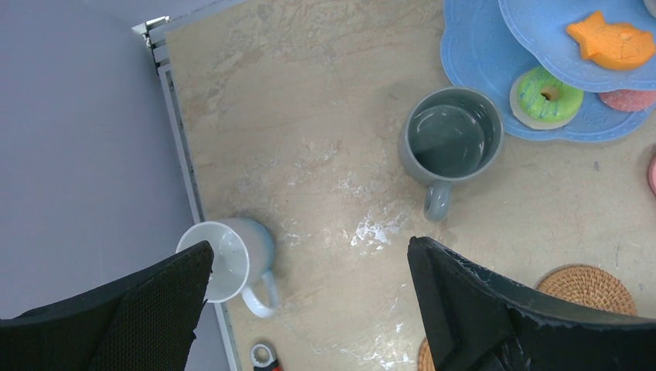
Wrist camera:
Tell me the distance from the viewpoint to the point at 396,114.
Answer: around 405 millimeters
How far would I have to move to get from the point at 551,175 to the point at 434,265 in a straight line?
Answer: around 333 millimeters
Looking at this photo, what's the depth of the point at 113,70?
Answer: around 432 millimeters
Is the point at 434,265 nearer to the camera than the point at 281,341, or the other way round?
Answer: the point at 434,265
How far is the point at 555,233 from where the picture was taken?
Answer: around 370 millimeters
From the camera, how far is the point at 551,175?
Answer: around 371 millimeters
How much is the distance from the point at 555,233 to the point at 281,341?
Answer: around 354 millimeters
